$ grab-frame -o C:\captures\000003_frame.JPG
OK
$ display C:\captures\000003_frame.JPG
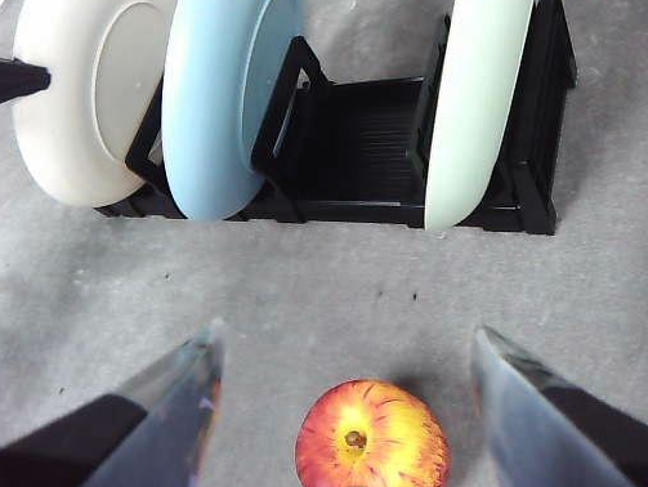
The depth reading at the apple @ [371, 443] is 27.2cm.
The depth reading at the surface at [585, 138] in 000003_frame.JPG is 35.3cm.
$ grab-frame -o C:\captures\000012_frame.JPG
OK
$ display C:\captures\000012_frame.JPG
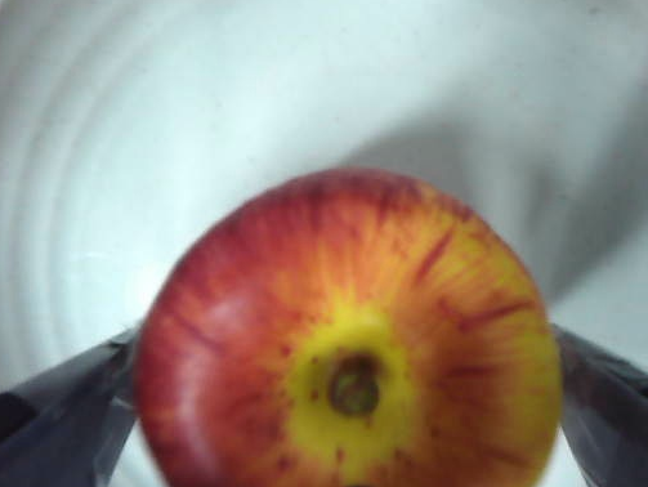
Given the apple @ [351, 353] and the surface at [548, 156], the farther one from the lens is the surface at [548, 156].
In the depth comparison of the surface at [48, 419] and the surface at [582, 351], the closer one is the surface at [48, 419].
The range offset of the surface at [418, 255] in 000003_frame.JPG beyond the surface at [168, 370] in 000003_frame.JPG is 27.0cm.
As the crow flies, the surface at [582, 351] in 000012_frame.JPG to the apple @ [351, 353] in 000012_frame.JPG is 6.0cm.
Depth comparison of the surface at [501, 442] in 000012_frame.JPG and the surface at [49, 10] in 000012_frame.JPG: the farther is the surface at [49, 10] in 000012_frame.JPG.
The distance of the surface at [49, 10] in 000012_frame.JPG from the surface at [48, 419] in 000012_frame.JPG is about 8.1cm.
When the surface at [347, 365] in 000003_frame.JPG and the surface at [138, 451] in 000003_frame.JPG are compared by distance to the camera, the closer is the surface at [138, 451] in 000003_frame.JPG.
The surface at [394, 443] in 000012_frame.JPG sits 8.2cm from the camera.
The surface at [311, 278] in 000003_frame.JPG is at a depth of 40.8cm.
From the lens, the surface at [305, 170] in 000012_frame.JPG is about 14.2cm away.
